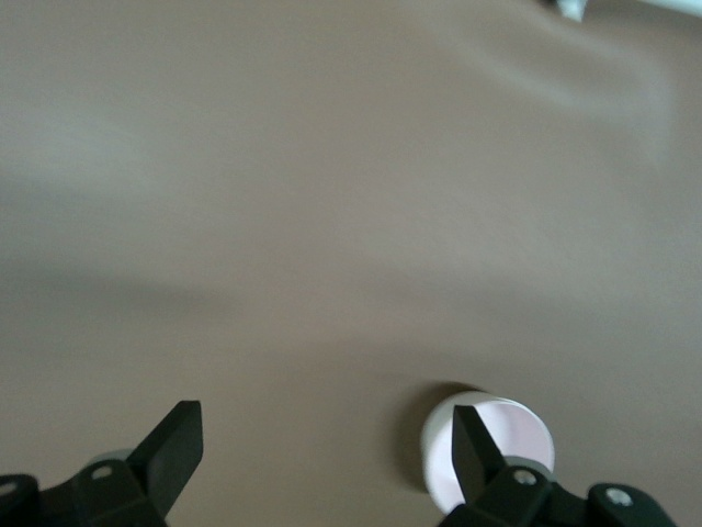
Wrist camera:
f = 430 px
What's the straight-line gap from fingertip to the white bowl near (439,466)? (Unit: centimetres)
About 24.4cm straight-line.
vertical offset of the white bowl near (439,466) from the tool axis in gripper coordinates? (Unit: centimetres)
Move the gripper 12.6cm down.
